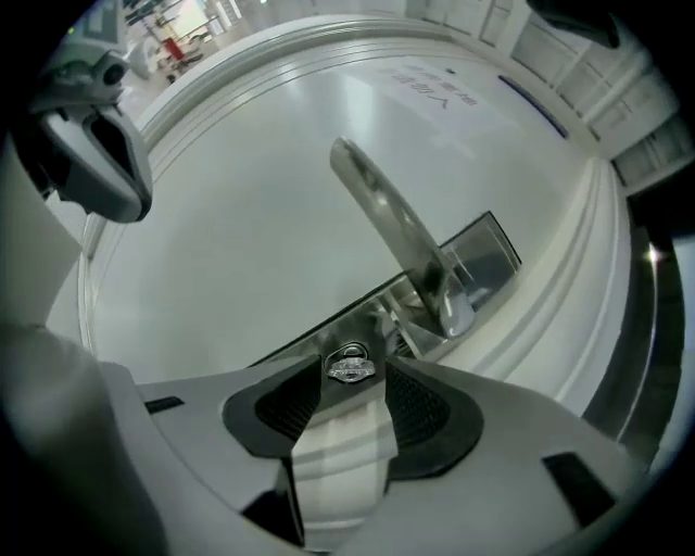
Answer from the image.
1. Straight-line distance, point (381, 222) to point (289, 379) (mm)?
roughly 94 mm
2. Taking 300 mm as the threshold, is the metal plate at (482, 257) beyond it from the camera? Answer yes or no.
no
